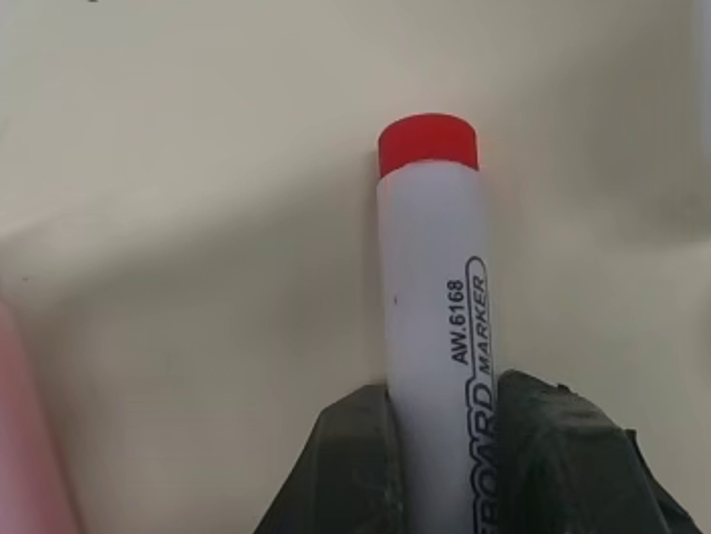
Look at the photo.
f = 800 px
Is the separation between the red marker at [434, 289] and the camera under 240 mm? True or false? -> true
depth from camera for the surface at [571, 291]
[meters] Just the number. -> 0.108
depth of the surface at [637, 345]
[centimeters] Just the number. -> 10.6
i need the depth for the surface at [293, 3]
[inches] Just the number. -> 4.9
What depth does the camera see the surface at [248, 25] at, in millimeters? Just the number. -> 123
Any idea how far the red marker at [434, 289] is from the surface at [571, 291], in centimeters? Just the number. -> 2.3
